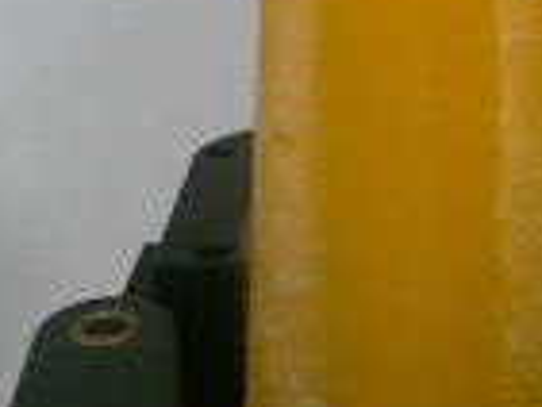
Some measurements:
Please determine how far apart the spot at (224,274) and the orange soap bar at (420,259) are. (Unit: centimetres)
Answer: 2
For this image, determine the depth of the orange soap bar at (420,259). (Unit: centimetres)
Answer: 8
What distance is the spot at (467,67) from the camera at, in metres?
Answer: 0.09
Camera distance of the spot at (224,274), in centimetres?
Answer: 8
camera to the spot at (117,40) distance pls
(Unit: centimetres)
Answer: 26
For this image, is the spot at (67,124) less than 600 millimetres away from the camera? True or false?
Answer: true
